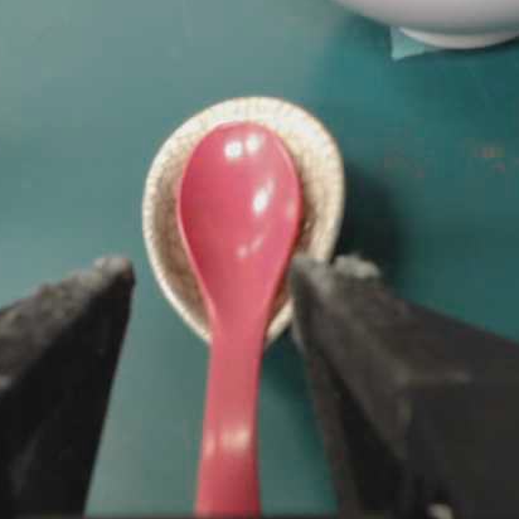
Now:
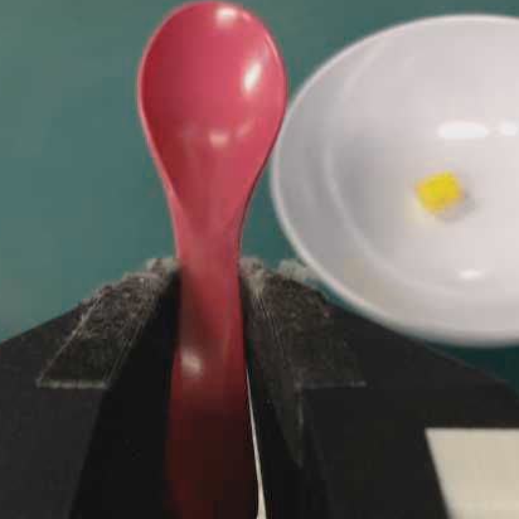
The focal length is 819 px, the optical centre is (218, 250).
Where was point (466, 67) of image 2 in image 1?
out of view
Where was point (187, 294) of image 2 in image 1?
moved
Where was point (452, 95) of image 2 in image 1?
out of view
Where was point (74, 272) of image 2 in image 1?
[42, 66]
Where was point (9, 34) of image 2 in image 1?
out of view
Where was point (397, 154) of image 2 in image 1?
out of view
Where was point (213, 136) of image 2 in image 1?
moved
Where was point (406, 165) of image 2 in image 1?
out of view
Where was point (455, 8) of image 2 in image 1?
out of view
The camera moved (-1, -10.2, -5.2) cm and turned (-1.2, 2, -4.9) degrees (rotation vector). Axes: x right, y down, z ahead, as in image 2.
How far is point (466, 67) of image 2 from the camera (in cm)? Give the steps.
In image 1: out of view, so can't triangulate
Estimated depth ~ 36.7 cm
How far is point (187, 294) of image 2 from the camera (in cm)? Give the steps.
In image 1: it moved, so can't triangulate
Estimated depth ~ 16.3 cm
